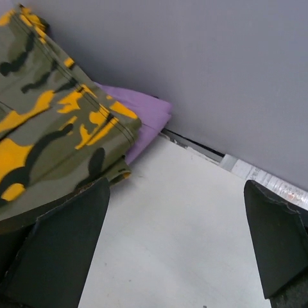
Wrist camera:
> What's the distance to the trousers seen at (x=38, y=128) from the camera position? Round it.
34 cm
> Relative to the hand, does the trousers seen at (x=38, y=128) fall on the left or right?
left
